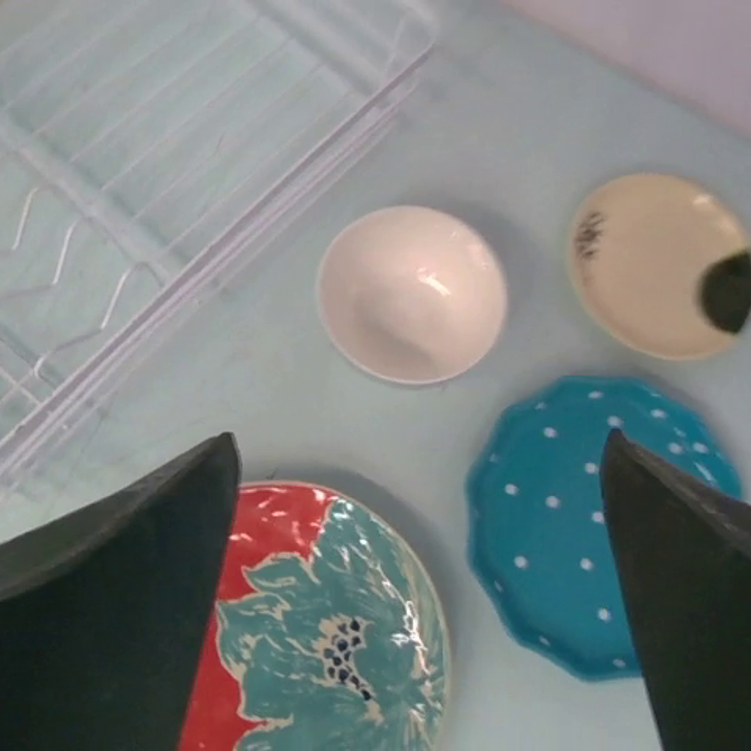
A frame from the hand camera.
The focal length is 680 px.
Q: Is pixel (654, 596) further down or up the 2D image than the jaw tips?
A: In the 2D image, pixel (654, 596) appears further down.
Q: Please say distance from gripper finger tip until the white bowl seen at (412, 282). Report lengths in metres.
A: It measures 0.329 m.
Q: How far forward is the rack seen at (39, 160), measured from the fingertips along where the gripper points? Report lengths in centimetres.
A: Still 32.9 cm.
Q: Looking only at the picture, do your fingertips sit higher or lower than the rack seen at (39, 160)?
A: The fingertips are lower in the picture.
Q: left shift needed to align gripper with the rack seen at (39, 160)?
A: yep
